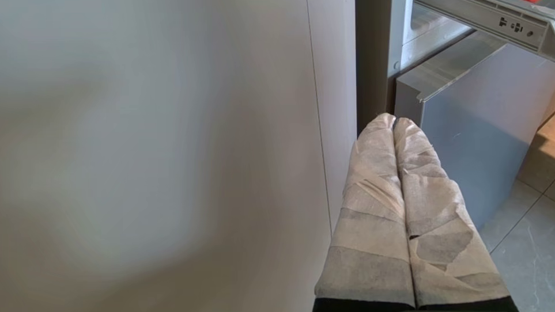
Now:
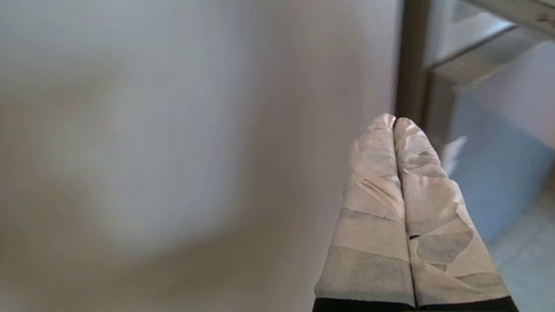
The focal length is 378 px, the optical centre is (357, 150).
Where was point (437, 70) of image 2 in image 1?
[401, 78]
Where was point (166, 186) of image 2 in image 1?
[111, 225]
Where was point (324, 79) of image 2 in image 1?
[281, 96]
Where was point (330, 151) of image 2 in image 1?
[294, 169]
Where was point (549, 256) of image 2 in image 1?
[526, 249]
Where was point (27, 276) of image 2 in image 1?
out of view
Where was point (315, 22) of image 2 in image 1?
[264, 39]
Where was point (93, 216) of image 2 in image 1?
[23, 268]
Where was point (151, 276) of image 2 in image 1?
out of view
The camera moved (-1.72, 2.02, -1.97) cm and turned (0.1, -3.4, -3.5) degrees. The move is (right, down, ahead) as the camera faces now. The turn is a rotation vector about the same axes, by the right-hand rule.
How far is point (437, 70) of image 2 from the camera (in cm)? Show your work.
Match in image 1: (401, 78)
Lens distortion: small
With the camera's turn undone = (401, 78) rotated by (-0.1, 3.4, 3.5) degrees = (428, 82)
Parallax in y = 82 − 70 = 12 px
Pixels from centre = 82 − 150 = -68 px
Depth = (focal length × move down − pixels from centre × move ahead) / parallax = (378 × 2.02 − (-68) × (-1.97)) / 12 = (763.56 − 133.96) / 12 = 629.6 / 12 = 52.5 cm
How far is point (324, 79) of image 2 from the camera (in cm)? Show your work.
Match in image 1: (281, 96)
Lens distortion: small
With the camera's turn undone = (281, 96) rotated by (-0.1, 3.4, 3.5) degrees = (307, 93)
Parallax in x = 307 − 324 = -17 px
Pixels from centre = 307 − 357 = -50 px
Depth = (focal length × move right − pixels from centre × move ahead) / parallax = (378 × (-1.72) − (-50) × (-1.97)) / (-17) = (-650.16 − 98.5) / (-17) = -748.66 / (-17) = 44.0 cm
